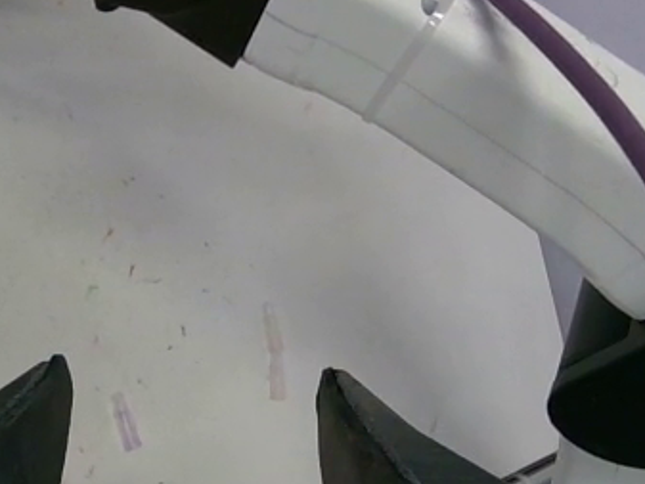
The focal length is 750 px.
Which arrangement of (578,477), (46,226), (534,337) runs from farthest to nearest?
(534,337) > (46,226) > (578,477)

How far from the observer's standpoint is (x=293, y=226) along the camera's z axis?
57.1 centimetres

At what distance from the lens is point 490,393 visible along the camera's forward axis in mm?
699

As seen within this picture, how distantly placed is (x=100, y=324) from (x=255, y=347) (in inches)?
4.75

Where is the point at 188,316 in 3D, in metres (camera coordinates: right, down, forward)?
(-0.088, 0.049, 0.484)

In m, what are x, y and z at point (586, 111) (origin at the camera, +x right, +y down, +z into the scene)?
(0.086, -0.042, 0.262)

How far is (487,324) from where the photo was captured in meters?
0.720

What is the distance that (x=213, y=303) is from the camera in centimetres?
50.1

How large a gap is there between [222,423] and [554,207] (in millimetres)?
283

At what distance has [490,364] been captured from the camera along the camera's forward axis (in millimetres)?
708

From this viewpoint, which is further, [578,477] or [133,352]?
[133,352]

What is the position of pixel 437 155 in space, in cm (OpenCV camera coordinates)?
(4.1, -3.1, 28.5)

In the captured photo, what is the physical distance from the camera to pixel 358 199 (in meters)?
0.631

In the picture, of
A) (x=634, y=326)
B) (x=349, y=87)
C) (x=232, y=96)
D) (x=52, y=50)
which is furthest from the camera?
(x=232, y=96)

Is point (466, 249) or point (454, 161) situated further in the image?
point (466, 249)

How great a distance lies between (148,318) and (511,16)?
290mm

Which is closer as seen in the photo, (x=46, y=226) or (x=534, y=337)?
(x=46, y=226)

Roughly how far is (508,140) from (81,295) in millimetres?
272

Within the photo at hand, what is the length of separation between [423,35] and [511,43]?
0.030 meters

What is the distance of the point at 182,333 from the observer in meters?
0.478

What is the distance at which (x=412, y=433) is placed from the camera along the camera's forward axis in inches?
4.18

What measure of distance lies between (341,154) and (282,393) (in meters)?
0.210

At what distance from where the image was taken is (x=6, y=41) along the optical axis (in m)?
0.438
